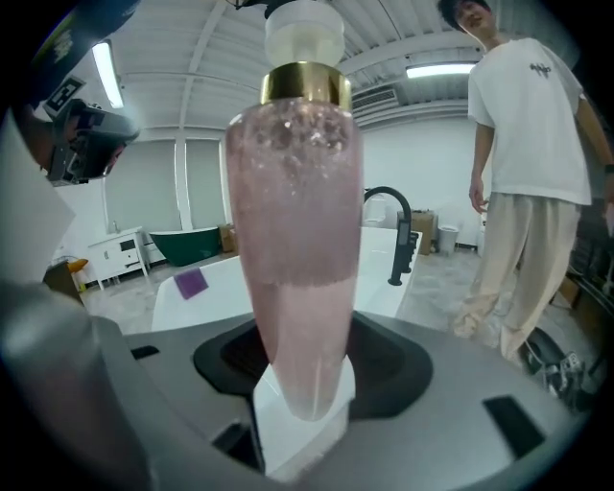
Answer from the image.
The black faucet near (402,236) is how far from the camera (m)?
0.35 metres
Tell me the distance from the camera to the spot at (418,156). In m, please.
2.13 metres
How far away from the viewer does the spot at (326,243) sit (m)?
0.08 metres
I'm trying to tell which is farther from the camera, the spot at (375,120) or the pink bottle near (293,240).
The spot at (375,120)
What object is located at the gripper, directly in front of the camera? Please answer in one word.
Bottle
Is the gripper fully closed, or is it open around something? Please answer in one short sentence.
The gripper is open around an object.
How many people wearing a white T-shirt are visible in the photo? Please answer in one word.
One
